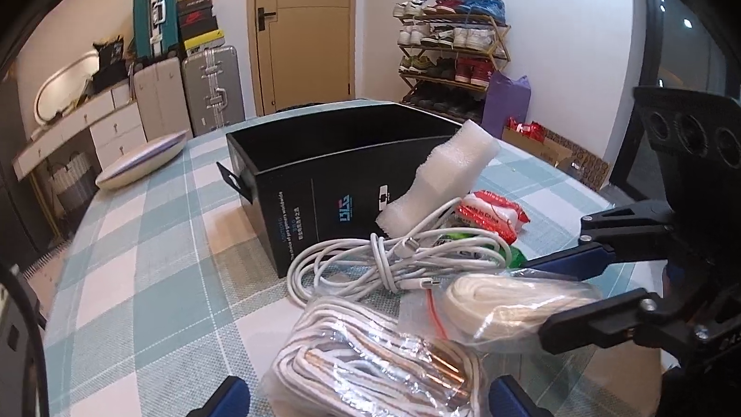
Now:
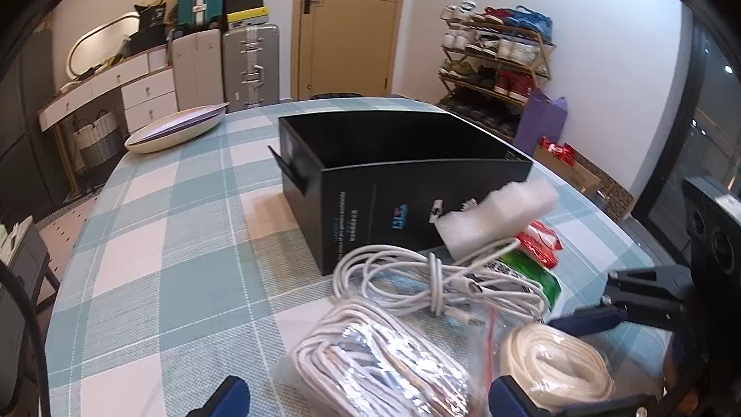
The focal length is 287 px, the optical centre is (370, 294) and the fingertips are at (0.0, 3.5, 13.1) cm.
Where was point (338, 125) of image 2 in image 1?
[278, 131]
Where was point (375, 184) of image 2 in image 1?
[312, 178]
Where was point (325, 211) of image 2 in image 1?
[267, 214]
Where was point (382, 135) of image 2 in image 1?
[322, 133]
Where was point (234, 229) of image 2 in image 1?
[197, 247]
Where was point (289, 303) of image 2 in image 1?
[249, 309]
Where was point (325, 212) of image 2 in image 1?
[267, 215]
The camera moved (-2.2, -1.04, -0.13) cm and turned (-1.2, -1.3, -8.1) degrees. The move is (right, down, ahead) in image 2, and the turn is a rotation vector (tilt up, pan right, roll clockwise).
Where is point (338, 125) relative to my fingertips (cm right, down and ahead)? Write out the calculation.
Same point in image 1: (278, 131)
Lens distortion: too large to triangulate
Estimated depth ≈ 21.6 cm
Right of the camera ≈ -2.8 cm
Down from the camera ≈ -14.6 cm
From the fingertips = (right, down, depth) - fingertips = (-2.8, -14.6, 21.6) - (0.0, 3.5, 13.1) = (-2.8, -18.1, 8.5) cm
Between the fingers? no
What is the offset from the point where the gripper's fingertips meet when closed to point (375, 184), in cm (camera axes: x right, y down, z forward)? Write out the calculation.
Same point in image 1: (312, 178)
Lens distortion: too large to triangulate
Estimated depth ≈ 14.6 cm
Right of the camera ≈ 0.3 cm
Down from the camera ≈ -6.0 cm
From the fingertips = (right, down, depth) - fingertips = (0.3, -6.0, 14.6) - (0.0, 3.5, 13.1) = (0.3, -9.5, 1.5) cm
Between the fingers? no
